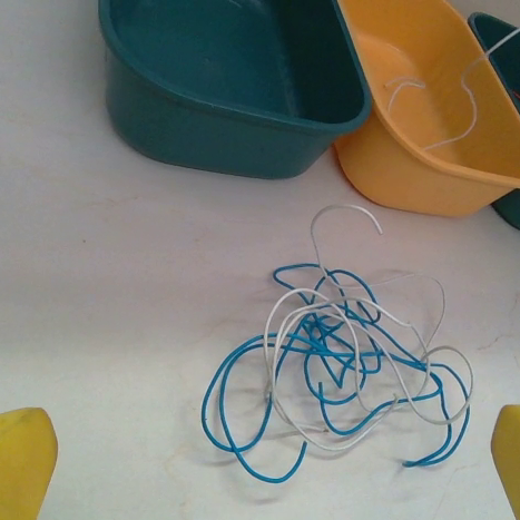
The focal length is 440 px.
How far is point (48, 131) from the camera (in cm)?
24.4
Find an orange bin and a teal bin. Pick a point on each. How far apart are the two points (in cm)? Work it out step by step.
Orange bin: at (417, 39), depth ≈ 44.4 cm
Teal bin: at (244, 88), depth ≈ 32.9 cm
Difference across the image ≈ 19.7 cm
Depth difference = 44.4 − 32.9 = 11.5 cm
Distance = √(difference across the image² + depth difference²) = √(19.7² + 11.5²) = 22.8 cm
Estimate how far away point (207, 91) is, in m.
0.310
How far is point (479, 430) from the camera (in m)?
0.270
